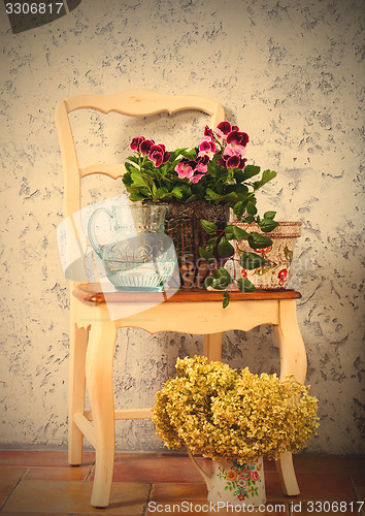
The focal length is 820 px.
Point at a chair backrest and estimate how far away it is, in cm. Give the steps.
Pixel: (122, 107)
Edges: (62, 159), (198, 95)
Apparent span = √((198 - 62)² + (159 - 95)²) = 150 px
Actual span ≈ 37.0 cm
Depth = focal length × actual span / apparent span = 820 × 37.0 / 150 = 202.3 cm
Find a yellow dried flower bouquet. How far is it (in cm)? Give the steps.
Pixel: (233, 412)
Edges: (157, 404), (316, 420)
Apparent span = √((316 - 157)² + (420 - 404)²) = 160 px
Actual span ≈ 31.4 cm
Depth = focal length × actual span / apparent span = 820 × 31.4 / 160 = 160.9 cm
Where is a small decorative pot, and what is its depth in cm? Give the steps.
Pixel: (234, 482)
Edges: (195, 466), (264, 488)
Apparent span = √((264 - 195)² + (488 - 466)²) = 72 px
Actual span ≈ 14.5 cm
Depth = focal length × actual span / apparent span = 820 × 14.5 / 72 = 165.1 cm
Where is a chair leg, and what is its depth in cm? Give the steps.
Pixel: (294, 367)
Edges: (290, 299), (290, 495)
Apparent span = 495 - 299 = 196 px
Actual span ≈ 41.8 cm
Depth = focal length × actual span / apparent span = 820 × 41.8 / 196 = 174.9 cm
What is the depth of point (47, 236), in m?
2.114
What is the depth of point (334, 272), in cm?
211.1
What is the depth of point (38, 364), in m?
2.122
